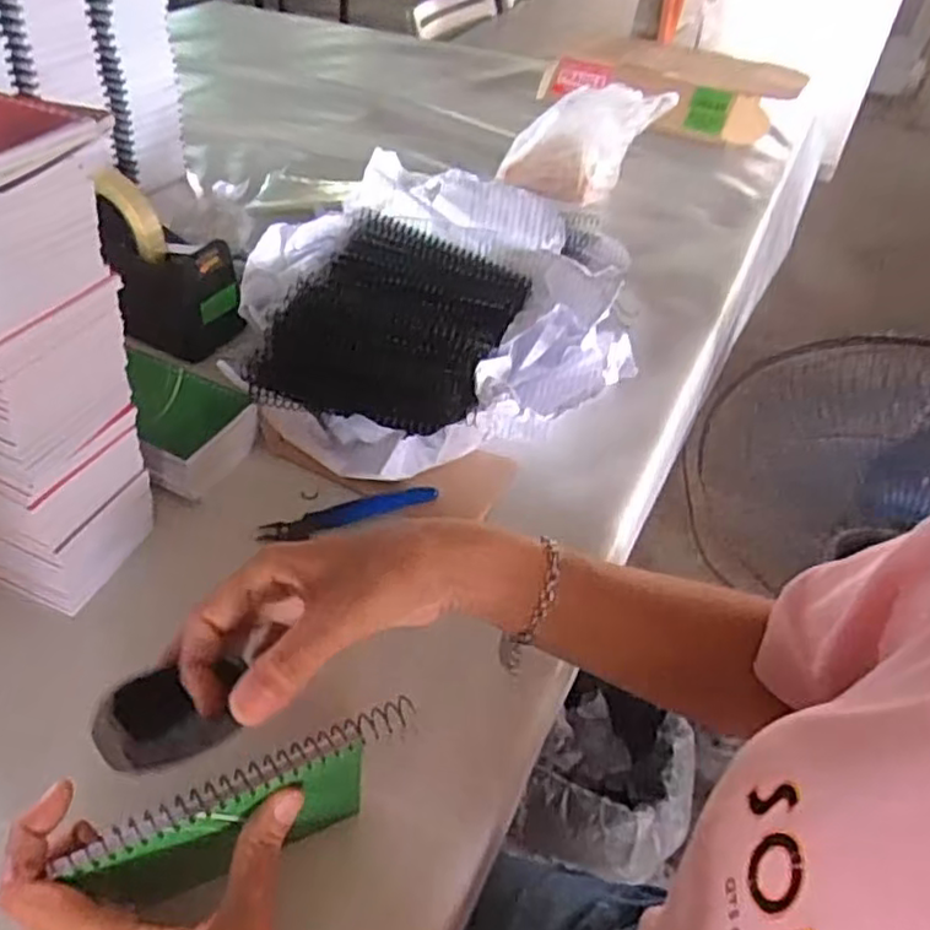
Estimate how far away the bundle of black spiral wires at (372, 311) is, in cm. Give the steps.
Edges: (273, 313), (476, 404)
Real size ≈ 17.9 cm
Size in pixels = sqrt((476 - 273)^2 + (404 - 313)^2) = 222 px
Focal length ≈ 780 px
Depth = focal length * real size / size in pixels = 780 * 17.9 / 222 = 62.9 cm
